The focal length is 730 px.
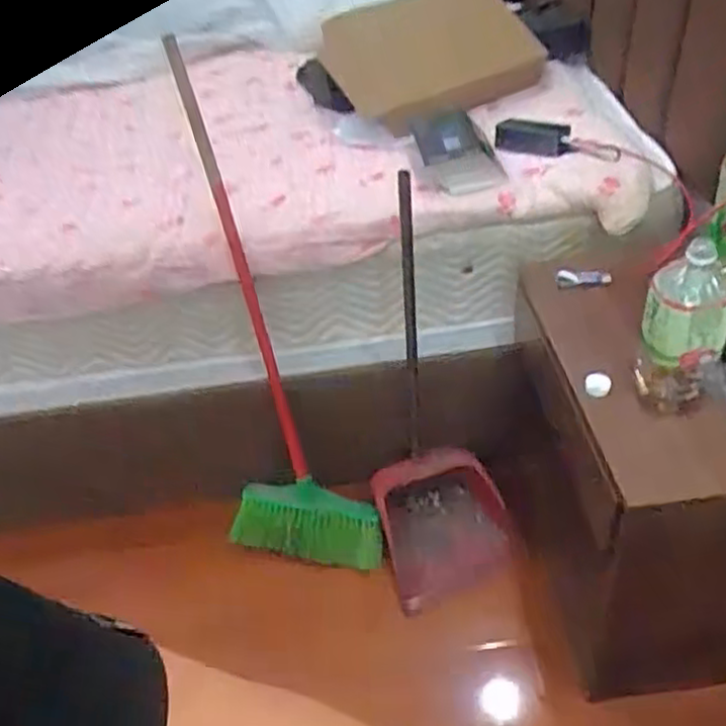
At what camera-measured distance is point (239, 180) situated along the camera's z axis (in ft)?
4.310

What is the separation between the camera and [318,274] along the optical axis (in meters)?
1.278

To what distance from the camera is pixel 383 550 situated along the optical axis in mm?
1324

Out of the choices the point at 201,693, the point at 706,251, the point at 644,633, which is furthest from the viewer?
the point at 644,633

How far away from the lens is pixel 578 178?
3.904 feet

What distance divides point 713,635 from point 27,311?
122.2cm

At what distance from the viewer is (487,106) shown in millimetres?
1466

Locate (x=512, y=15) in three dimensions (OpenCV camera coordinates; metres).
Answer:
(0.346, -0.806, 1.693)

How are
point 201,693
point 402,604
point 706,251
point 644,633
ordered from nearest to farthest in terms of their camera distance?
point 201,693, point 706,251, point 644,633, point 402,604

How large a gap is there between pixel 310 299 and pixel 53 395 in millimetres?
505

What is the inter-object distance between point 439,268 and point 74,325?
25.34 inches

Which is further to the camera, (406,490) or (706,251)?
(406,490)

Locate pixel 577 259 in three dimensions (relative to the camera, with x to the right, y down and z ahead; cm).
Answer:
(36.6, -17.7, 124.4)

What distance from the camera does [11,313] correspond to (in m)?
1.228

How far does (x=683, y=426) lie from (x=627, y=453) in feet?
0.274

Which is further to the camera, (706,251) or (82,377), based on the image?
(82,377)

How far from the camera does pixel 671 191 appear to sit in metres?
1.232

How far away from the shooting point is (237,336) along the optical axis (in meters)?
1.282

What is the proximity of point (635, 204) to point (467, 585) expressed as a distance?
710 mm

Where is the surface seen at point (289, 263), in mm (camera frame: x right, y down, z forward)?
(-126, -171, 1252)

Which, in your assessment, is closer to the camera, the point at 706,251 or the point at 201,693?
the point at 201,693

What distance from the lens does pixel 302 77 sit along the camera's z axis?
68.20 inches

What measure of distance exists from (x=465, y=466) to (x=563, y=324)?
30.8cm
